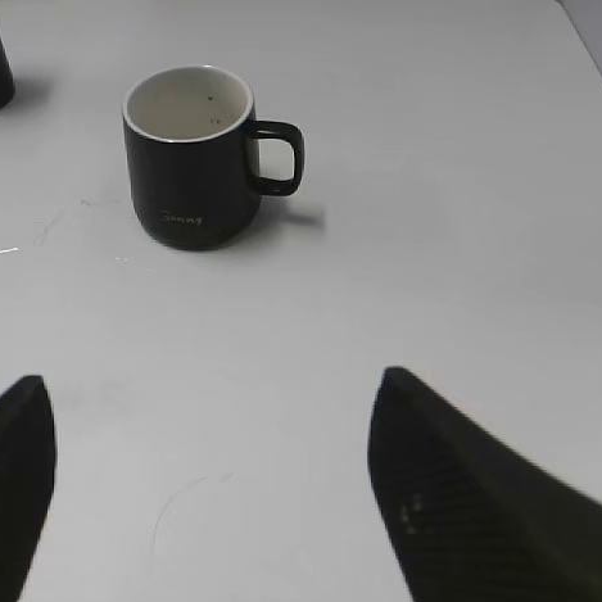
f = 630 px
With the gripper as reference, the black mug at (x=188, y=195) sits to the left.
The black mug at (x=188, y=195) lies ahead of the gripper tips, along the gripper axis, by 273 millimeters.
